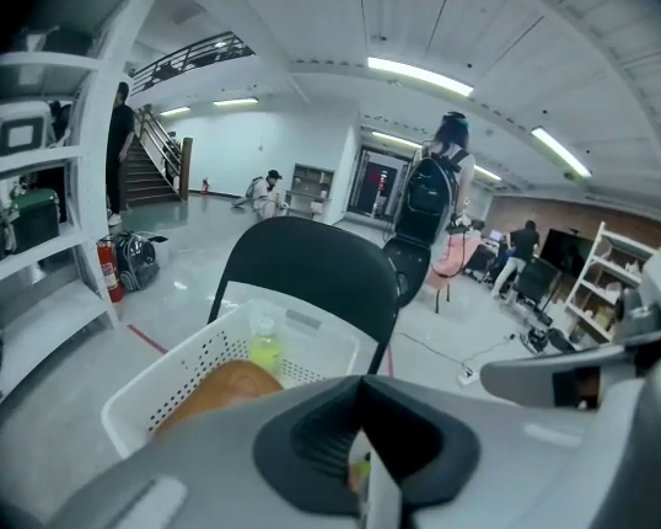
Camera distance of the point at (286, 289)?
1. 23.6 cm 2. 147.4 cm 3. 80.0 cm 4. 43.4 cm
4.

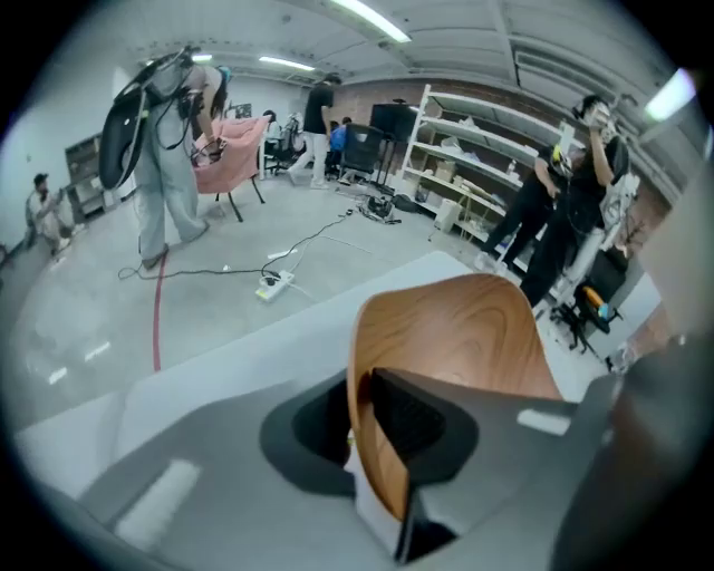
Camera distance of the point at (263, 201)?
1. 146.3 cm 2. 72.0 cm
1.

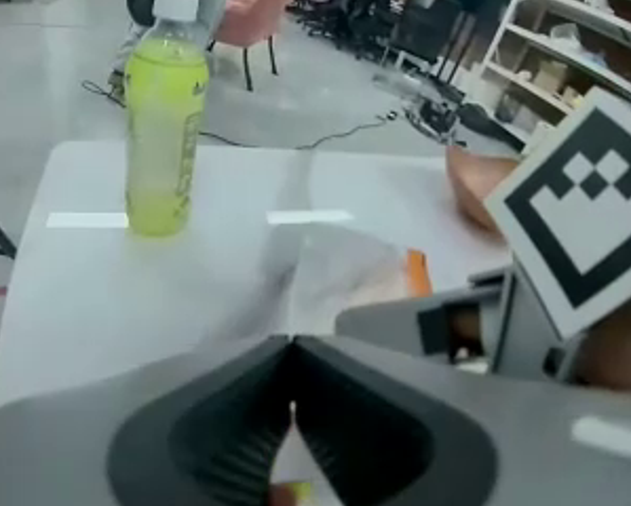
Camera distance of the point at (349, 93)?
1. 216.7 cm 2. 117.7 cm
1.

